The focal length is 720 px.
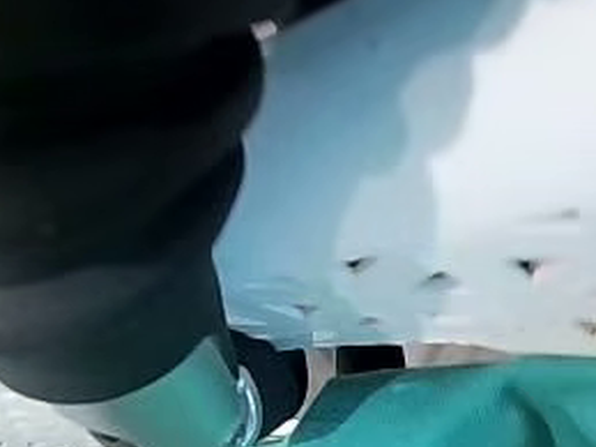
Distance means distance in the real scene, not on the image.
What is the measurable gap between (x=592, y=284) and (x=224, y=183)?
50mm

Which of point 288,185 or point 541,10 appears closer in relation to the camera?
point 541,10

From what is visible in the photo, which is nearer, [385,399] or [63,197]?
[63,197]

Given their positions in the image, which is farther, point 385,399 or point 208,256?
point 385,399

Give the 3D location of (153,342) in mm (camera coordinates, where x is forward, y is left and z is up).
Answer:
(81, 16, -13)

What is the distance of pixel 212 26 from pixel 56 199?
0.018 meters

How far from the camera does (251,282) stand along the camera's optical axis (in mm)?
103

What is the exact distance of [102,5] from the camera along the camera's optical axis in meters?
0.054

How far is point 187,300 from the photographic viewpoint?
0.263ft

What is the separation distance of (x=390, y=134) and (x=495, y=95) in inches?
0.48

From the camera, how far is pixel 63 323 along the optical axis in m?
0.072

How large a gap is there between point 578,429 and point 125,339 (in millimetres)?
73

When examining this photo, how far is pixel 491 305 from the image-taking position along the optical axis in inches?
4.01

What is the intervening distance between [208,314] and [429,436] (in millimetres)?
47

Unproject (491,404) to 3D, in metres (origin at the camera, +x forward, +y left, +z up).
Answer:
(0.110, -0.031, -0.028)

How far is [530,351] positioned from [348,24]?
6.0 cm

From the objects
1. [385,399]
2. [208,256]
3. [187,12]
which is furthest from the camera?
[385,399]

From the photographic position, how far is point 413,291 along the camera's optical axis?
0.331ft

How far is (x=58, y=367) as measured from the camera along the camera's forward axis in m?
0.080

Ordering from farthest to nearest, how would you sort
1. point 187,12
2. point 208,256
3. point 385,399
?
point 385,399 → point 208,256 → point 187,12

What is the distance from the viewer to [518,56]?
6.5 centimetres

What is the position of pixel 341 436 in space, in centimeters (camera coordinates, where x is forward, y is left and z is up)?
(12.0, -0.7, -3.6)

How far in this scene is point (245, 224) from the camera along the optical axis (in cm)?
9.4
